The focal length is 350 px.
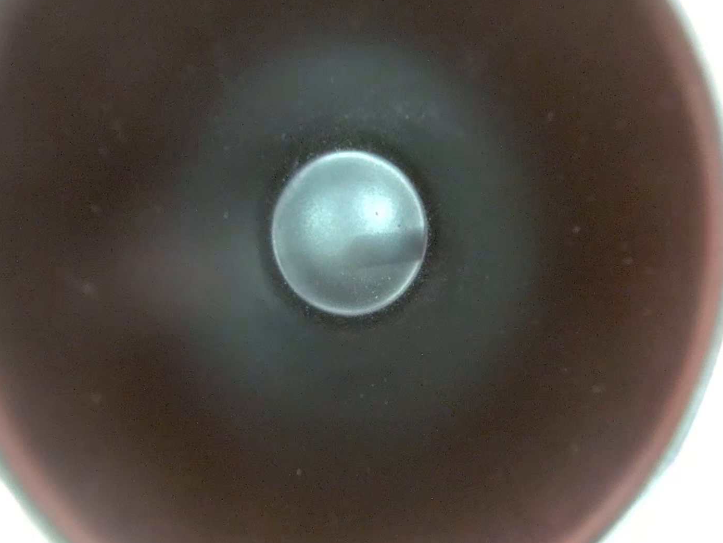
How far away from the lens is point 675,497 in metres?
0.167

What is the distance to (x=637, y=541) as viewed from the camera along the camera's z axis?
6.57 inches

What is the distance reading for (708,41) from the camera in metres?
0.165

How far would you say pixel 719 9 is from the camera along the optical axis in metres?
0.165

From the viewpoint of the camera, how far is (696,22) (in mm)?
165

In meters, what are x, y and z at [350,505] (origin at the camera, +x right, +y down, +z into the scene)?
(-0.002, 0.046, 0.074)

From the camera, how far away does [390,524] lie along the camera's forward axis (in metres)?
0.065

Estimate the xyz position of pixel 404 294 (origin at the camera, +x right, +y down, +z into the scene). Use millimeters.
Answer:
(19, 9, 147)

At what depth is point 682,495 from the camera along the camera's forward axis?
0.167 meters

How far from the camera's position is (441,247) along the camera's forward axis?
0.438 ft

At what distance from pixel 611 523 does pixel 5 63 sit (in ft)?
0.355

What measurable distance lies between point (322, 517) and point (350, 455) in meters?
0.016

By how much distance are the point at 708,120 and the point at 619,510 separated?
0.058m

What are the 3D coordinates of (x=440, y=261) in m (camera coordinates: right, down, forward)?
(0.030, -0.004, 0.133)

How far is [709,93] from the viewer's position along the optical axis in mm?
53
